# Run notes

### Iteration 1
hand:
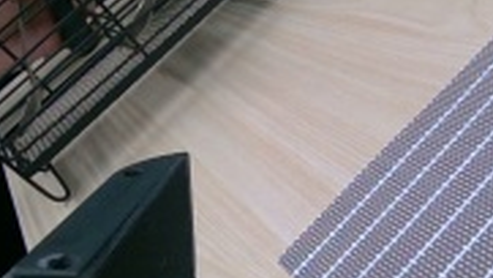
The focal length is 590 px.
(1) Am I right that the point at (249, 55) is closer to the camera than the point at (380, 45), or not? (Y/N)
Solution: N
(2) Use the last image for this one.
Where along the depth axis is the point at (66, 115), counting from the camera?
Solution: About 40.8 centimeters.

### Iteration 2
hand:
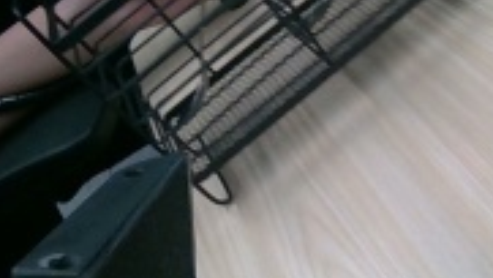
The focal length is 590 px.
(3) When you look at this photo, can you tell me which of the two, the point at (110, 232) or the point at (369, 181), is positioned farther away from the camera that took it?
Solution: The point at (369, 181) is more distant.
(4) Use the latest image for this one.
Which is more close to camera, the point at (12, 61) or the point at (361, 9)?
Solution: The point at (361, 9) is in front.
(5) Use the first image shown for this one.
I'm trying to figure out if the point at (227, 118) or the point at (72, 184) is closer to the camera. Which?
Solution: That's the point at (227, 118).
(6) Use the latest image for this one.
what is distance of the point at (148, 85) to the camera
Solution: Maybe 50.9 centimeters.
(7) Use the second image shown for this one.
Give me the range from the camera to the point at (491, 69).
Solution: That's 28.8 centimeters.
